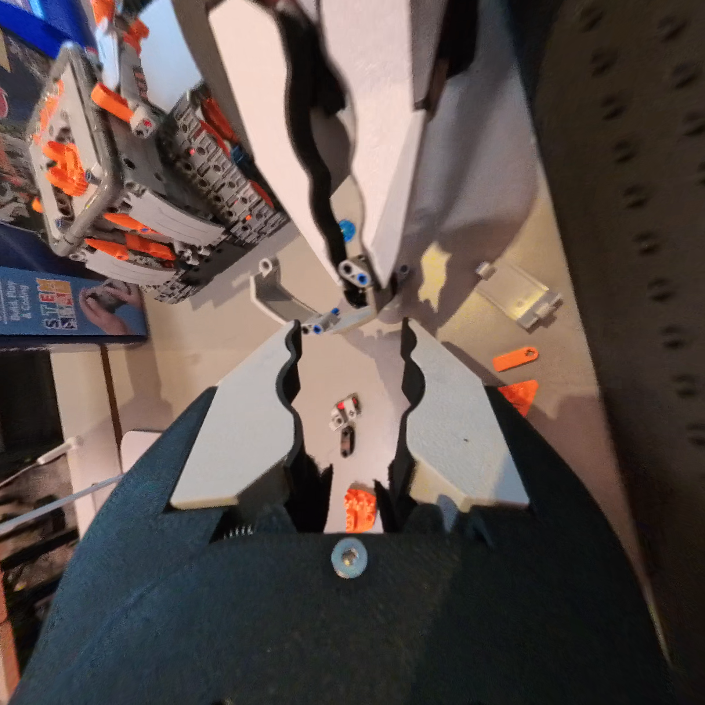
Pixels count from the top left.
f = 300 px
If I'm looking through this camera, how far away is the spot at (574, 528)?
5.7 centimeters.
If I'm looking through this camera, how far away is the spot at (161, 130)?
19.5 centimeters.
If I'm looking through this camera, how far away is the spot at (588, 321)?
15.4 centimeters.
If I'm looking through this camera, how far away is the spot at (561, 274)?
16.5 centimeters.
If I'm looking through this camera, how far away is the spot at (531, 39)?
15.3 centimeters.
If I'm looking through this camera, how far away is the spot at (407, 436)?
7.5 centimeters.
